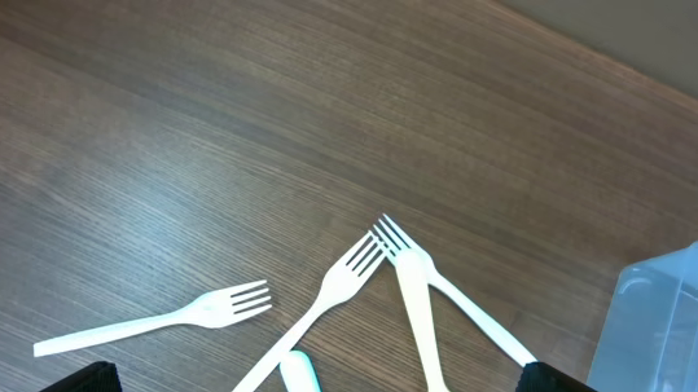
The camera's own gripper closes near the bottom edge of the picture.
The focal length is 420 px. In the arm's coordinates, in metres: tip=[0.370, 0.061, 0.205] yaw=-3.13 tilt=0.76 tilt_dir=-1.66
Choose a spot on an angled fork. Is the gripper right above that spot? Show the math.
Angled fork: pixel (225, 305)
Going straight down, the gripper lands at: (292, 368)
Offset right in the image ≈ -0.050 m
Offset up in the image ≈ 0.044 m
Image right, in the arm's axes = (cos(yaw), sin(yaw)) = (cos(-3.13), sin(-3.13)) = (-1.000, -0.012)
Image up, in the arm's axes = (-sin(yaw), cos(yaw)) = (0.012, -1.000)
Move = offset right × image right + offset up × image up = -0.050 × (-1.000, -0.012) + 0.044 × (0.012, -1.000) = (0.051, -0.043) m
Goal = tip + move = (0.370, 0.061) + (0.051, -0.043) = (0.421, 0.018) m
Distance to move = √(0.051² + (-0.043)²) = 0.067 m
Lined up (within 0.02 m)? 0.067 ≥ 0.02, so no
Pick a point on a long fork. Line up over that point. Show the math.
Long fork: pixel (350, 272)
Going straight down, the gripper lands at: (292, 368)
Offset right in the image ≈ 0.043 m
Offset up in the image ≈ 0.072 m
Image right, in the arm's axes = (cos(yaw), sin(yaw)) = (cos(-3.13), sin(-3.13)) = (-1.000, -0.012)
Image up, in the arm's axes = (-sin(yaw), cos(yaw)) = (0.012, -1.000)
Move = offset right × image right + offset up × image up = 0.043 × (-1.000, -0.012) + 0.072 × (0.012, -1.000) = (-0.042, -0.073) m
Goal = tip + move = (0.370, 0.061) + (-0.042, -0.073) = (0.328, -0.012) m
Distance to move = √((-0.042)² + (-0.073)²) = 0.084 m
Lined up to begin with (within 0.02 m)? 0.084 ≥ 0.02, so no
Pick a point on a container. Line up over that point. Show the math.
Container: pixel (663, 369)
Going straight down, the gripper lands at: (292, 368)
Offset right in the image ≈ 0.231 m
Offset up in the image ≈ 0.000 m
Image right, in the arm's axes = (cos(yaw), sin(yaw)) = (cos(-3.13), sin(-3.13)) = (-1.000, -0.012)
Image up, in the arm's axes = (-sin(yaw), cos(yaw)) = (0.012, -1.000)
Move = offset right × image right + offset up × image up = 0.231 × (-1.000, -0.012) + 0.000 × (0.012, -1.000) = (-0.231, -0.003) m
Goal = tip + move = (0.370, 0.061) + (-0.231, -0.003) = (0.139, 0.058) m
Distance to move = √((-0.231)² + (-0.003)²) = 0.231 m
Lined up to begin with (within 0.02 m)? 0.231 ≥ 0.02, so no
